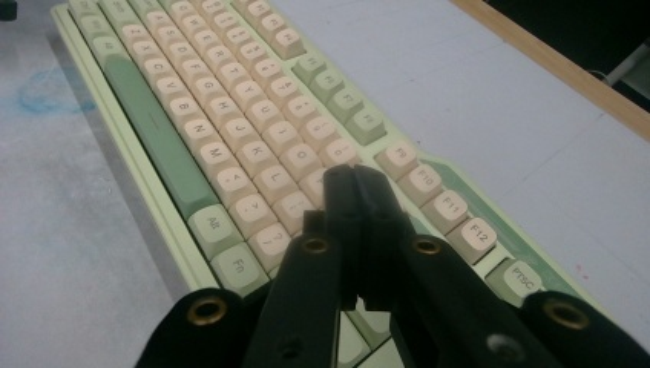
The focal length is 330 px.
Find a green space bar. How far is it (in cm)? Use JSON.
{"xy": [192, 195], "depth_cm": 15.7}
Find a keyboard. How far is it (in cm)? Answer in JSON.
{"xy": [235, 112], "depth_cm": 18.9}
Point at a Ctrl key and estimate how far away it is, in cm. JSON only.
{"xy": [242, 276], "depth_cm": 14.0}
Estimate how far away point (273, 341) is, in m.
0.050
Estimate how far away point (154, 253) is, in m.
0.166
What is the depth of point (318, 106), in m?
0.203
